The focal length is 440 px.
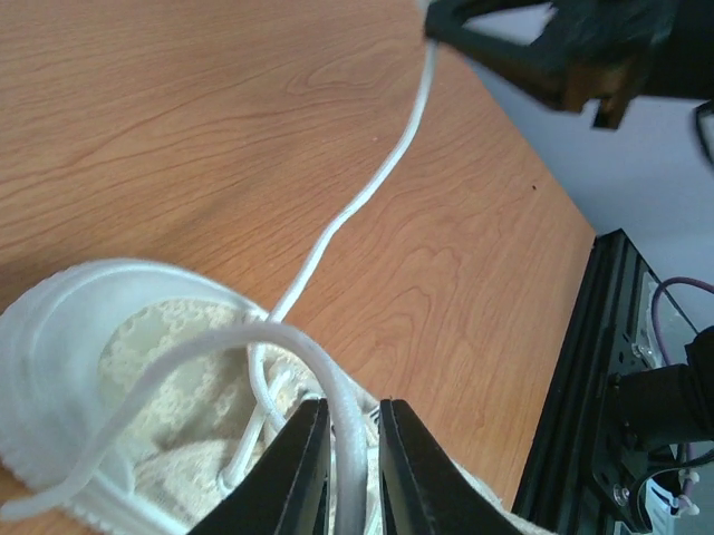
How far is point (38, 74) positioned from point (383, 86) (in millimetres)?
275

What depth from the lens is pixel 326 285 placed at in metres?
0.268

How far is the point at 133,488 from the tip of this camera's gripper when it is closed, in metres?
0.083

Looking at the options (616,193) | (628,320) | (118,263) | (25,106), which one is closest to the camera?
(118,263)

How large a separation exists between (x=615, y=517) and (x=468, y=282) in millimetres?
215

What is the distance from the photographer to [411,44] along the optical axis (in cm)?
47.8

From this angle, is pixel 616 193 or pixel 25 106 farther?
pixel 616 193

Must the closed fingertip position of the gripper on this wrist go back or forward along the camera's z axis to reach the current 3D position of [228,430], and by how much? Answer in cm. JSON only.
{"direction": "forward", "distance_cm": 6.3}

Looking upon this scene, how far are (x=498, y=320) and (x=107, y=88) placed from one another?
1.037 feet

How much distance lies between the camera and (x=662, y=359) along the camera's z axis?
51.7 cm

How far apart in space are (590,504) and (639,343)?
0.782 feet

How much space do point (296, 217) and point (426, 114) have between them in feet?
0.740

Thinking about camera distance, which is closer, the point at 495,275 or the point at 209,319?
the point at 209,319

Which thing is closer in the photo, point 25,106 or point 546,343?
point 25,106

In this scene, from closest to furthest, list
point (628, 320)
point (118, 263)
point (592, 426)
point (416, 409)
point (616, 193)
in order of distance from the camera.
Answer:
point (118, 263) < point (416, 409) < point (592, 426) < point (628, 320) < point (616, 193)

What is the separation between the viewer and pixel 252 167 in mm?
273

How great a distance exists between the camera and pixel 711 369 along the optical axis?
1.069ft

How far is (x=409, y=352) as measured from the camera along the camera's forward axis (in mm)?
287

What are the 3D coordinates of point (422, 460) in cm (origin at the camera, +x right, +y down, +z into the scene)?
(1.0, 2.8, 6.5)

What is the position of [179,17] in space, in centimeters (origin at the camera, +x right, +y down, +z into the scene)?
(-11.6, -16.9, 28.9)

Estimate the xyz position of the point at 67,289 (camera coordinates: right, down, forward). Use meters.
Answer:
(-0.092, 0.006, 0.139)

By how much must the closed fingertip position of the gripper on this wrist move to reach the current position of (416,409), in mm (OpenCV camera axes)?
(39, 53, 176)

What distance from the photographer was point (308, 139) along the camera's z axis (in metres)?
0.314

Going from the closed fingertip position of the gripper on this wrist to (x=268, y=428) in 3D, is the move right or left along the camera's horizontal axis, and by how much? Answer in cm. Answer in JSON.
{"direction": "left", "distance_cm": 3.1}

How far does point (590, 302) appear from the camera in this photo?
0.483 meters

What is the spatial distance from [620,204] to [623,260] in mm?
86

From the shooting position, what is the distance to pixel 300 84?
1.098 ft
